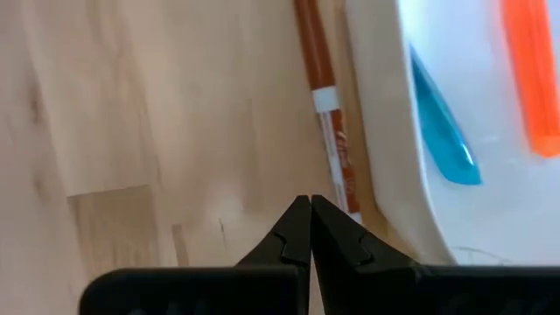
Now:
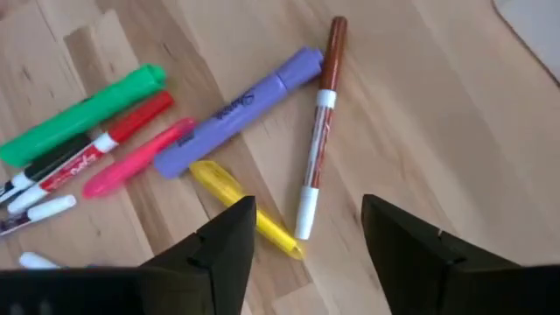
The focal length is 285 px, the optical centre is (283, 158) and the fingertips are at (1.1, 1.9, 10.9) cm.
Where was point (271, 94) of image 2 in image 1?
out of view
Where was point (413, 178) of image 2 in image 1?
[128, 82]
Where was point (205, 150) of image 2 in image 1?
out of view
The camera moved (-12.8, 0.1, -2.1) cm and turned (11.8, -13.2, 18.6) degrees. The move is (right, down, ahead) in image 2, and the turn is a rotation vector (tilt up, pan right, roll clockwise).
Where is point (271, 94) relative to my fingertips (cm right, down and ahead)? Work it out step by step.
Match in image 1: out of view, so can't triangulate
Estimated depth: about 17.0 cm
Right of the camera = (x - centre x) * depth / focal length = (271 - 283) * 17.0 / 285 = -0.7 cm
Down from the camera = (y - centre y) * depth / focal length = (94 - 158) * 17.0 / 285 = -3.8 cm
Offset = (right, down, depth) - fingertips = (-0.7, -3.8, 17.0) - (1.1, 1.9, 10.9) = (-1.8, -5.7, 6.1) cm
Between the fingers? no
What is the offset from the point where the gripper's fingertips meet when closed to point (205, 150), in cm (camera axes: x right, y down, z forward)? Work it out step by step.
Match in image 1: out of view, so can't triangulate
Estimated depth: about 17.6 cm
Right of the camera = (x - centre x) * depth / focal length = (205 - 283) * 17.6 / 285 = -4.8 cm
Down from the camera = (y - centre y) * depth / focal length = (150 - 158) * 17.6 / 285 = -0.5 cm
Offset = (right, down, depth) - fingertips = (-4.8, -0.5, 17.6) - (1.1, 1.9, 10.9) = (-5.9, -2.4, 6.7) cm
Between the fingers? no
